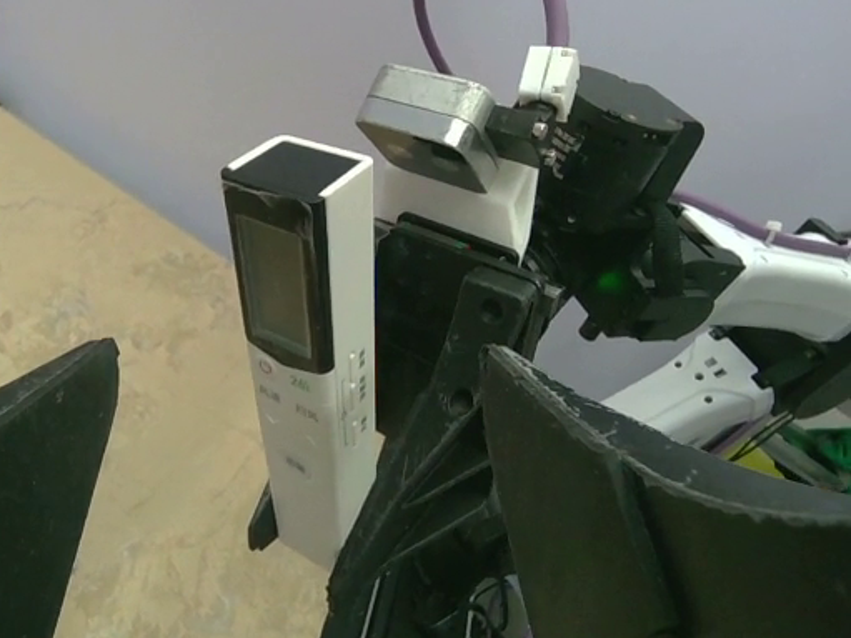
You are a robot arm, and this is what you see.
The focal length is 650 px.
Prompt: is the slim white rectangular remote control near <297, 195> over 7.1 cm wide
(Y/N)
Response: N

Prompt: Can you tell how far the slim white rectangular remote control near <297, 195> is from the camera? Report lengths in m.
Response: The camera is 0.142 m from the slim white rectangular remote control near <297, 195>.

